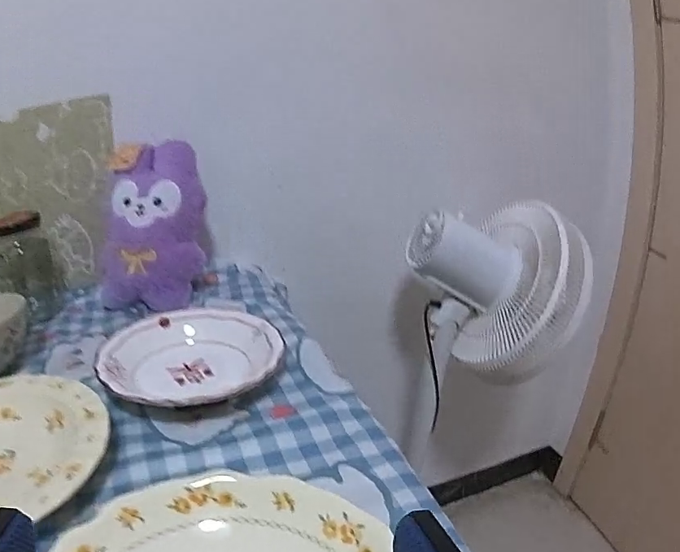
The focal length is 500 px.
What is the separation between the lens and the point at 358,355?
0.909m

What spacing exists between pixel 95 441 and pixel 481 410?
994mm

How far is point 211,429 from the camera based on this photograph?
38.1cm

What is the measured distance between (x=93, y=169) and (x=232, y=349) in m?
0.341

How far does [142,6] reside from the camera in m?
0.576

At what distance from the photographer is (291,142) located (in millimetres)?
730

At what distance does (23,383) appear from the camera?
1.237ft

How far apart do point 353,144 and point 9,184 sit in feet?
1.663

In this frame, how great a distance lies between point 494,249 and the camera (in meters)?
0.704

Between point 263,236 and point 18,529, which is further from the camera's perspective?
point 263,236

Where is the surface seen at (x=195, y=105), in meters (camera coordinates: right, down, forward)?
(-0.185, -0.244, 0.652)

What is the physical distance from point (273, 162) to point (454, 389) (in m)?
0.635

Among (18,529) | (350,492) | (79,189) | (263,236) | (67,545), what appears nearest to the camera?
(18,529)

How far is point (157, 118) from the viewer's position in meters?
0.636

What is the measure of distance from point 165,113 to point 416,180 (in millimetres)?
415

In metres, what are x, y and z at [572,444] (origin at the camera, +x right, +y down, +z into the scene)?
(0.669, 0.416, 1.237)

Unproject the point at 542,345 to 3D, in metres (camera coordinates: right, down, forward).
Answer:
(0.280, 0.080, 0.641)

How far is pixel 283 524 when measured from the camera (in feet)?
0.894

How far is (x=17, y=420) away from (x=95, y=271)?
0.341 meters

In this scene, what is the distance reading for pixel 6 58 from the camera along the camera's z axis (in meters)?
0.515

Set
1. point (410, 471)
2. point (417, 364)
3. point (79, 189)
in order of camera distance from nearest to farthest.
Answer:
point (410, 471)
point (79, 189)
point (417, 364)

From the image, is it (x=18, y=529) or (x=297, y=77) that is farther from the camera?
(x=297, y=77)

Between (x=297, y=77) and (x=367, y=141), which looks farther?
(x=367, y=141)
